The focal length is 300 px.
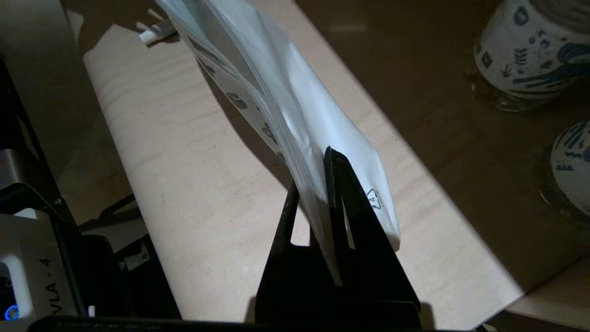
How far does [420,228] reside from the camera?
0.663 ft

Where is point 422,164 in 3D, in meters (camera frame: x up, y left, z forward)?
(0.000, -0.092, 0.217)

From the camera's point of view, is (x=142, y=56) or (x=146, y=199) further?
(x=142, y=56)

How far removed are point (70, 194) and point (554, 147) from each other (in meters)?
1.333

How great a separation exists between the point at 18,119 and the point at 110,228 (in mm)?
448

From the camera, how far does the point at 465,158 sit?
0.215 metres

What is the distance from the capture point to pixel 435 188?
0.210 m

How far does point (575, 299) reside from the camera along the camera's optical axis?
0.155m

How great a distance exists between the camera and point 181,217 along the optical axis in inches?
8.72

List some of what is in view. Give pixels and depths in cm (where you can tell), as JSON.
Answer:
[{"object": "counter", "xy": [193, 175], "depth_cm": 23.1}, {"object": "printed bag", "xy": [276, 96]}]

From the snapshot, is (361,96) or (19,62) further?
(19,62)

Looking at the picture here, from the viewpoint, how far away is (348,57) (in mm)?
254

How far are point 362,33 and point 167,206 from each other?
0.215 metres

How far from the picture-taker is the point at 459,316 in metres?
0.182

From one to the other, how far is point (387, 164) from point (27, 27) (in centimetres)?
186.1

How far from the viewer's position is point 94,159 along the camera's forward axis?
3.659 feet

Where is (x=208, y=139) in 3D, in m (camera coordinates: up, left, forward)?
(0.020, 0.070, 0.240)

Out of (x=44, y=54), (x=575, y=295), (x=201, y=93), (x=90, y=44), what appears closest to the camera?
(x=575, y=295)
